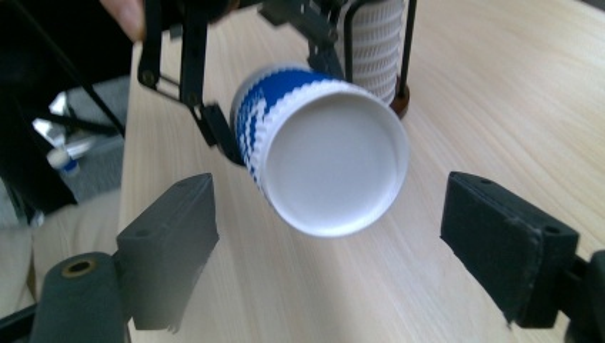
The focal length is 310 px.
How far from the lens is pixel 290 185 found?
0.11 m

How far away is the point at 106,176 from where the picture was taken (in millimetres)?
1263

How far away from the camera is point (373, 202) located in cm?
12.4

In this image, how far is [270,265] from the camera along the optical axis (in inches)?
9.51

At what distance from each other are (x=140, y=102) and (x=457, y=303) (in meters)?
0.41

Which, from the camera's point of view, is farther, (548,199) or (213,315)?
(548,199)

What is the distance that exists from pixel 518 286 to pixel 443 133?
255 millimetres

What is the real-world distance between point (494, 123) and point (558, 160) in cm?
6.1

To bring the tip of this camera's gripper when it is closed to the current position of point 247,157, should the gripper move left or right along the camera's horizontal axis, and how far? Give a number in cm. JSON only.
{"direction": "left", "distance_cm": 3.2}

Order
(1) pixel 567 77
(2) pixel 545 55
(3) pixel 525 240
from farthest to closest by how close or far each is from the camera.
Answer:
(2) pixel 545 55, (1) pixel 567 77, (3) pixel 525 240

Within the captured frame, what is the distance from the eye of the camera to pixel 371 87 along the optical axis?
0.29 m

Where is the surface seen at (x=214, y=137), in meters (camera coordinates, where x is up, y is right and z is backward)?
(0.018, -0.048, -0.172)

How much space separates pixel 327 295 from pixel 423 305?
6.5 cm

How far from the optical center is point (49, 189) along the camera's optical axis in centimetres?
45.8

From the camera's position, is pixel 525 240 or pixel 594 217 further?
pixel 594 217

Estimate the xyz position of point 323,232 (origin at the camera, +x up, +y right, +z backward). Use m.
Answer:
(-0.024, 0.008, -0.119)

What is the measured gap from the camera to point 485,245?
0.08 metres

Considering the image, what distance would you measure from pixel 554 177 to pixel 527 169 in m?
0.02

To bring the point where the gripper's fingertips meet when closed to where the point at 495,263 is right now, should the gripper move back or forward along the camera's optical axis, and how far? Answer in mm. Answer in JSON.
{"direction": "back", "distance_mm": 36}

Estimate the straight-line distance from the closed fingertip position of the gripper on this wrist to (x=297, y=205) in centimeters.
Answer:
1.2

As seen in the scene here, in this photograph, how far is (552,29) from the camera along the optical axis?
0.38 metres

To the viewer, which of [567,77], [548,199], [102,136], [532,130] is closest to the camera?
[548,199]

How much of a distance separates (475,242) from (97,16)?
1.55 m

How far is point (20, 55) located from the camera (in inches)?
13.92

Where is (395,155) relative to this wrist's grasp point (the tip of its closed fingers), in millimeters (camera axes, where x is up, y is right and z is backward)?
(13, 27, -7)

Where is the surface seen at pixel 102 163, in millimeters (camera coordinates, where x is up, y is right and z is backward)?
(30, -851, -1312)
